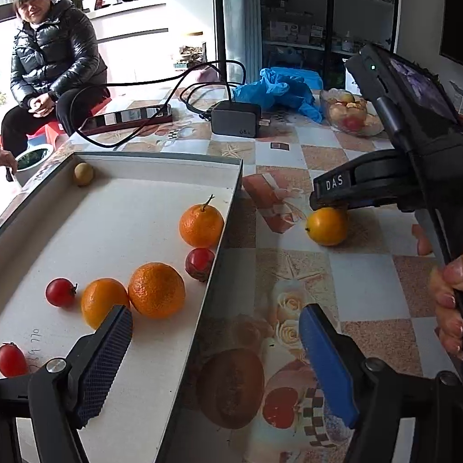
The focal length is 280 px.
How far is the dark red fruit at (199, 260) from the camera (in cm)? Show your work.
True span ≈ 2.3 cm
Edges: (194, 279), (203, 248)
Span in the image = √((203 − 194)² + (279 − 248)²) = 32 px
Depth = focal length × true span / span in the image = 280 × 2.3 / 32 = 20.1 cm
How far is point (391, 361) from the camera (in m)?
0.15
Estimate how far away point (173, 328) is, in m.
0.18
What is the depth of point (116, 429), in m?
0.13
